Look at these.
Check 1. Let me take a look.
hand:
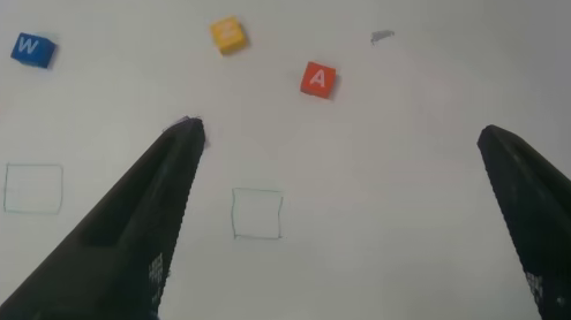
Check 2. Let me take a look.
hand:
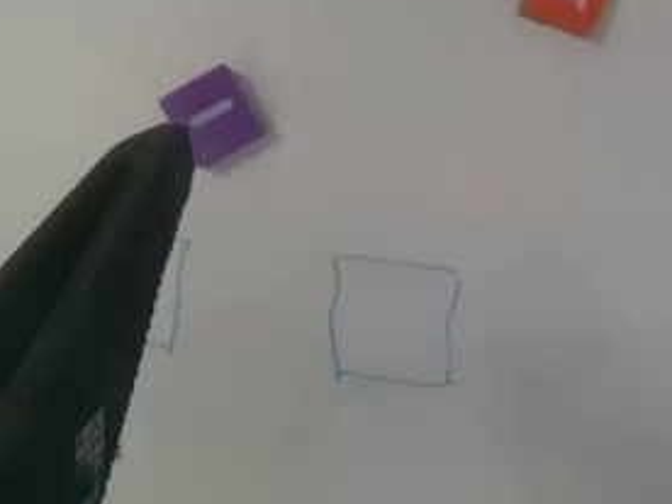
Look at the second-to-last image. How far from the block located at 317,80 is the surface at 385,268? Approximately 20.2 centimeters.
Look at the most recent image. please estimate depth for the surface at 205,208 Approximately 32.5 centimeters.
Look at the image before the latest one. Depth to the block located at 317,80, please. Approximately 38.5 centimeters.
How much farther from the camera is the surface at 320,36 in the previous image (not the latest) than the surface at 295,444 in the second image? 8.3 centimeters.
